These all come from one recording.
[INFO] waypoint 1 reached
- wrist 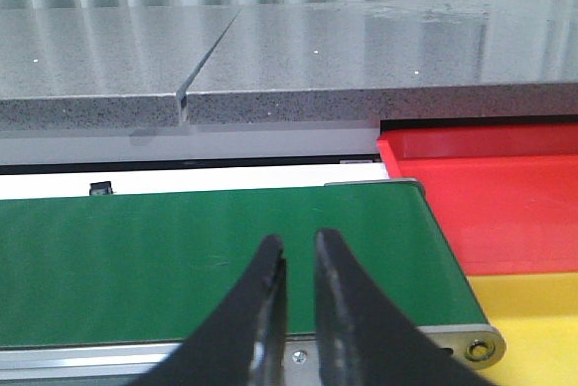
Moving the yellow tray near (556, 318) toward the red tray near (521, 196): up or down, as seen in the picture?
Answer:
Up.
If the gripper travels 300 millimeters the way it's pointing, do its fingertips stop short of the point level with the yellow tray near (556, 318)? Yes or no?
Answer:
No.
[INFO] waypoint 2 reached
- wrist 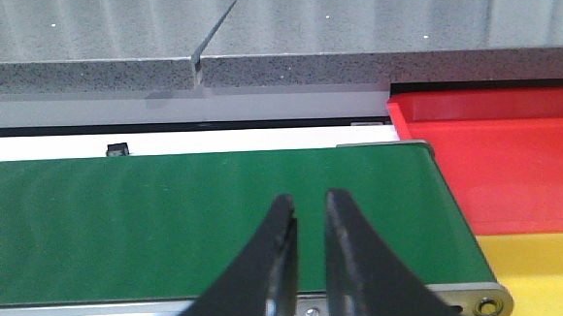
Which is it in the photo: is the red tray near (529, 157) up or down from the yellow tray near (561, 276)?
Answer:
Up.
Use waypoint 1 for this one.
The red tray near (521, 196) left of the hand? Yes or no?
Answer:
No.
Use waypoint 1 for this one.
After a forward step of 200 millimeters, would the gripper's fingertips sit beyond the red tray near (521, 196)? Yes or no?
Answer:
No.
